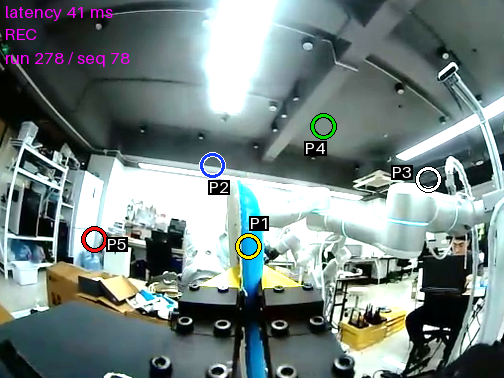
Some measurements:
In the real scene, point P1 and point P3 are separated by 594 centimeters, point to point.
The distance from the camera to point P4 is 386 centimeters.
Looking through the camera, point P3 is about 395 centimeters away.
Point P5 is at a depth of 351 centimeters.
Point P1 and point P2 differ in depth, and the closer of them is point P1.
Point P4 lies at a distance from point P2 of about 254 centimeters.
